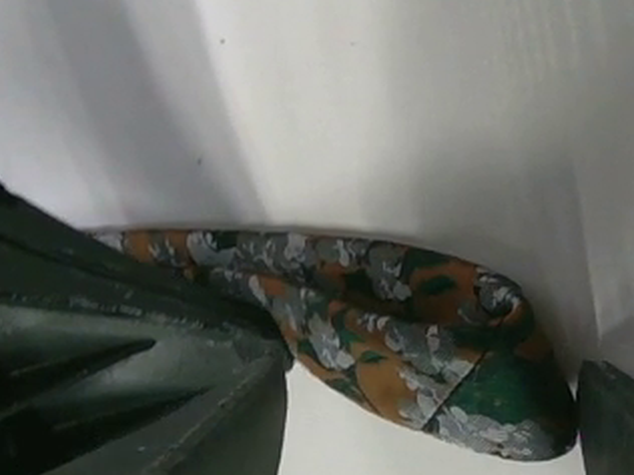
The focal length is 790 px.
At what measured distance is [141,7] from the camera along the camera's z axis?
245 millimetres

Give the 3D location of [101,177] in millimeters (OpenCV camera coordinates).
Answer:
(-80, -23, 310)

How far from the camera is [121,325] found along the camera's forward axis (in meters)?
0.203

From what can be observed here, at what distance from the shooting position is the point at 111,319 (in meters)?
0.202

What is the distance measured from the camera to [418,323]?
176mm

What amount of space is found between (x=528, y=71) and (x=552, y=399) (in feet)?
0.224

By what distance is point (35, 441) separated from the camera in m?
0.212

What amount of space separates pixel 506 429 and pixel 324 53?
0.324 ft

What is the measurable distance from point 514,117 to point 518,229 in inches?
0.97

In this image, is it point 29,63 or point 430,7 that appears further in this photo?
point 29,63

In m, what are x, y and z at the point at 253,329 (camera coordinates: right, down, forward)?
(-0.016, 0.024, 0.214)

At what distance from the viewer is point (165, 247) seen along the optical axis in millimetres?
250

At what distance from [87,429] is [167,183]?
9.1 centimetres

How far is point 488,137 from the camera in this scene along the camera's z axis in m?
0.165

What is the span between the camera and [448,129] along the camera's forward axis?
0.567ft

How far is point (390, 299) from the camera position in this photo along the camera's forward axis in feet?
0.612

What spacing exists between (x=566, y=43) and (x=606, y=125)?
0.056 ft

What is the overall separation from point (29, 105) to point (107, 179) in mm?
54

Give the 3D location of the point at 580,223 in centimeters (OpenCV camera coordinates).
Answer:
(5.3, -0.3, 15.3)

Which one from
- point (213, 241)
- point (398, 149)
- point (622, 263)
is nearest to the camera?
point (622, 263)

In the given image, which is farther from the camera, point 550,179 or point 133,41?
point 133,41

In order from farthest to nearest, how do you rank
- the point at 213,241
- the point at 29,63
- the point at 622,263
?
the point at 29,63, the point at 213,241, the point at 622,263
